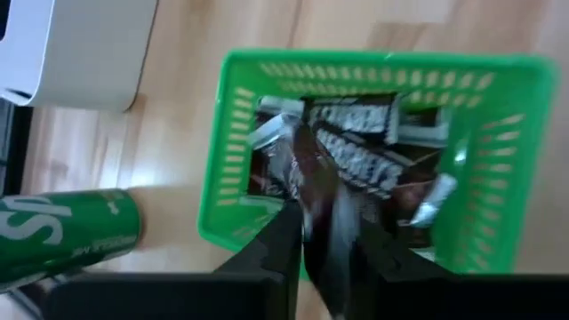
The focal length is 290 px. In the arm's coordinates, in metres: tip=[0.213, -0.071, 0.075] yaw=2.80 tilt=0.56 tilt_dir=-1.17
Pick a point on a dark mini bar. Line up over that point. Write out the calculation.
Dark mini bar: at (313, 181)
Spot straight below the gripper: (354, 197)
Offset right in the picture ≈ 0.006 m, ignoring height (the point only appears left of the landing spot because of the viewpoint)
Offset up in the picture ≈ 0.013 m
Picture right, in the arm's axes = (cos(yaw), sin(yaw)) = (cos(2.80), sin(2.80)) = (-0.942, 0.335)
Picture up, in the arm's axes = (-sin(yaw), cos(yaw)) = (-0.335, -0.942)
Move = offset right * picture right + offset up * picture up = 0.006 * (-0.942, 0.335) + 0.013 * (-0.335, -0.942) = (-0.010, -0.010) m
New position = tip + move = (0.213, -0.071) + (-0.010, -0.010) = (0.203, -0.081) m
Distance to move = sqrt((-0.010)^2 + (-0.010)^2) = 0.014 m
Already lined up (within 0.02 m)? 0.014 < 0.02, so yes
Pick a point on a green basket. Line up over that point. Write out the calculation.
Green basket: at (240, 160)
Spot straight below the gripper: (354, 197)
Offset right in the picture ≈ -0.066 m
Offset up in the picture ≈ 0.025 m
Picture right, in the arm's axes = (cos(yaw), sin(yaw)) = (cos(2.80), sin(2.80)) = (-0.942, 0.335)
Picture up, in the arm's axes = (-sin(yaw), cos(yaw)) = (-0.335, -0.942)
Move = offset right * picture right + offset up * picture up = -0.066 * (-0.942, 0.335) + 0.025 * (-0.335, -0.942) = (0.054, -0.046) m
New position = tip + move = (0.213, -0.071) + (0.054, -0.046) = (0.267, -0.117) m
Distance to move = sqrt(0.054^2 + (-0.046)^2) = 0.071 m
Already lined up (within 0.02 m)? 0.071 >= 0.02, so no
